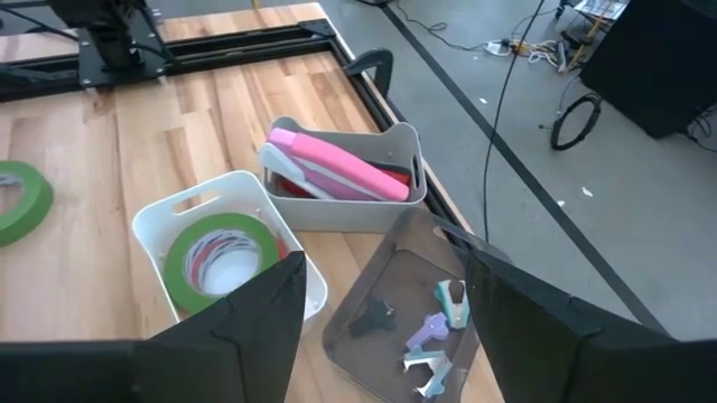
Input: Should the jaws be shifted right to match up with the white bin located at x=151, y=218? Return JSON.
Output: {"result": false}
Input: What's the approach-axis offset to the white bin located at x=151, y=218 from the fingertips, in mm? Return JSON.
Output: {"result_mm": 262}
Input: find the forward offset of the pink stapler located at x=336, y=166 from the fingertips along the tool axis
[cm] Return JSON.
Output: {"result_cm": 31.1}
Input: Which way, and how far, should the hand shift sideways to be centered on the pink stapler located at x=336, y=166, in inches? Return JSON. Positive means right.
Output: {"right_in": -1.3}
